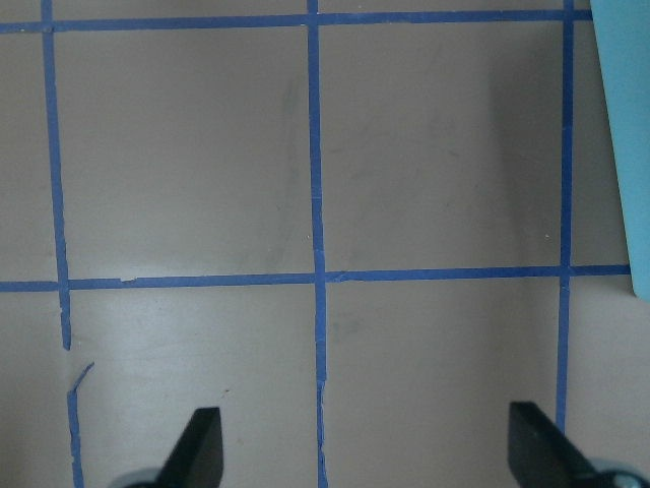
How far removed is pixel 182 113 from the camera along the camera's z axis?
1.445ft

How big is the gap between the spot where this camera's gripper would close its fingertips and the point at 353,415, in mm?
335

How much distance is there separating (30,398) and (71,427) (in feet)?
0.161

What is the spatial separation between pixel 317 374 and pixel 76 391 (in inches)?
9.41

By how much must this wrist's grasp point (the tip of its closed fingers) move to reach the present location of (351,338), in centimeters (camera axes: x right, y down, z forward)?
(1.3, 3.4, 30.6)

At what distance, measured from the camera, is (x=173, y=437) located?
0.473 metres

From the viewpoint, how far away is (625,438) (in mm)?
485

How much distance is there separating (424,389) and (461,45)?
335 millimetres

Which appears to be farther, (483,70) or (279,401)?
(279,401)

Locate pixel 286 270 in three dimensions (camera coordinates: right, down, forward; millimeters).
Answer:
(-38, 25, 458)

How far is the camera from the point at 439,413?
477 millimetres

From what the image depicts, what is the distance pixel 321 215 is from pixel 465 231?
0.141 m

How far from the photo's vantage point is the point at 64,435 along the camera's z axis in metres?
0.470

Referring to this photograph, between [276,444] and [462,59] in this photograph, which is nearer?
[462,59]

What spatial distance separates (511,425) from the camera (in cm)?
14.3

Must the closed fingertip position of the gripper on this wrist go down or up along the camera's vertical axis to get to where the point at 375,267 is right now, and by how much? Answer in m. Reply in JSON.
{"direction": "up", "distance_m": 0.036}

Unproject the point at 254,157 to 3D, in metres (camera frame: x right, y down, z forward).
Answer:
(-0.068, -0.084, 0.446)

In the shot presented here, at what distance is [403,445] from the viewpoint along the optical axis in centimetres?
48.0

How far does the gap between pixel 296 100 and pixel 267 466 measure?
363mm

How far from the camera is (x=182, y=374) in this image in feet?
1.531

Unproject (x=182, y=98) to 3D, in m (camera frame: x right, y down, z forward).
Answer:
(-0.134, -0.137, 0.439)

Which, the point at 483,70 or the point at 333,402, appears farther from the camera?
the point at 333,402

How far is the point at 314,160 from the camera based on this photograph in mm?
448

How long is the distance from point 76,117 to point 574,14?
1.558ft

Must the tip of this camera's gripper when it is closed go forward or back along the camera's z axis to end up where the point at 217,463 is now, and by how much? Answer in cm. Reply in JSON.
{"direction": "back", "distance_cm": 1.9}
